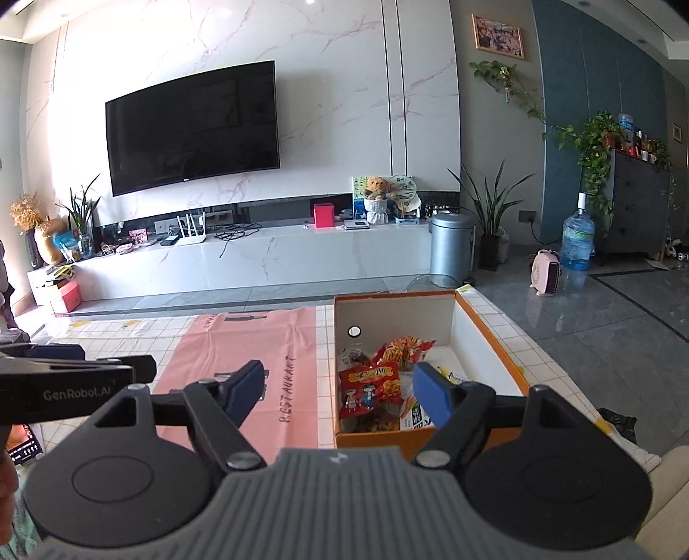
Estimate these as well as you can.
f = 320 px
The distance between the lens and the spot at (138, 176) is 1.77 m.
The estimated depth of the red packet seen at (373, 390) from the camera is 0.41 m.
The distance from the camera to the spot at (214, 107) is 1.65 m.
